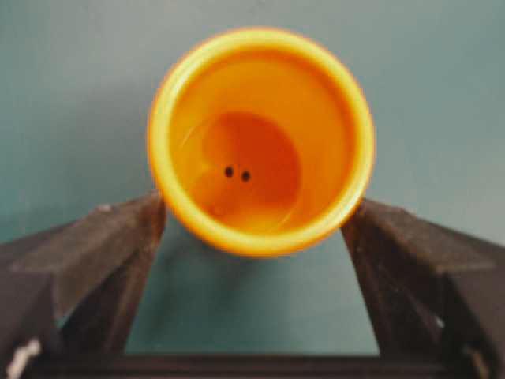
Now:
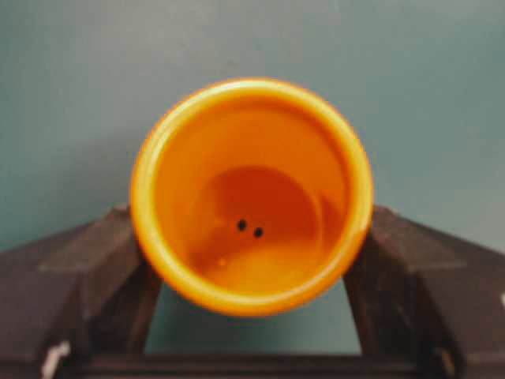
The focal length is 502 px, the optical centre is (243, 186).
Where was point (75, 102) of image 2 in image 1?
[104, 26]
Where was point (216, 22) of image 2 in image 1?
out of view
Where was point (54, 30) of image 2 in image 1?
out of view
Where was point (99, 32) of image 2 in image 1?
out of view
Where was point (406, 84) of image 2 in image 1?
[425, 37]
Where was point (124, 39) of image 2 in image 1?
out of view
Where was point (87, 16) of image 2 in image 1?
out of view
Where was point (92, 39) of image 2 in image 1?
out of view
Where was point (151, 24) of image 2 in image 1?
out of view
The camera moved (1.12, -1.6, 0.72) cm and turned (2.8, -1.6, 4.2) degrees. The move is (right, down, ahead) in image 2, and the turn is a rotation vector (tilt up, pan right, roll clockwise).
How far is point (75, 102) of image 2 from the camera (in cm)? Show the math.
Match in image 1: (104, 26)
Lens distortion: small
With the camera's turn undone = (104, 26) rotated by (-2.8, 1.6, -4.2) degrees = (111, 64)
Shift in y = 64 - 102 = -38 px
Pixels from centre = 64 - 186 = -122 px
Depth = (focal length · move down - pixels from centre · move ahead) / shift = (502 · (-1.6) - (-122) · 0.72) / (-38) = (-803.2 - (-87.84)) / (-38) = -715.36 / (-38) = 18.8 cm
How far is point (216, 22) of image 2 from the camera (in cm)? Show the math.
Match in image 1: out of view, so can't triangulate
Depth ≈ 19.8 cm
